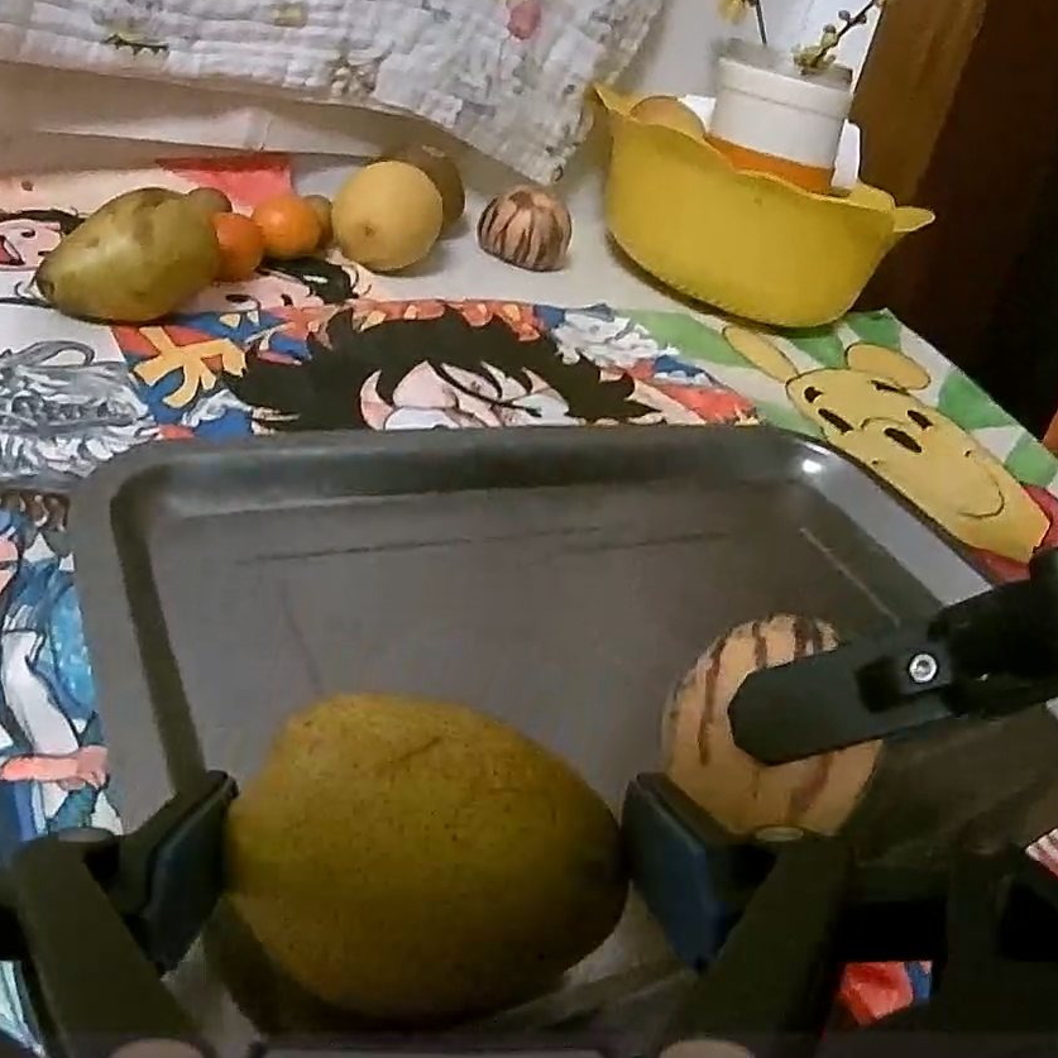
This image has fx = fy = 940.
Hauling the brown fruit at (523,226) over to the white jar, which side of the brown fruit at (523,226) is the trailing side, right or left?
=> Left
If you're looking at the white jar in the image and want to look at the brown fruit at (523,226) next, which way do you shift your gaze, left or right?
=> Left
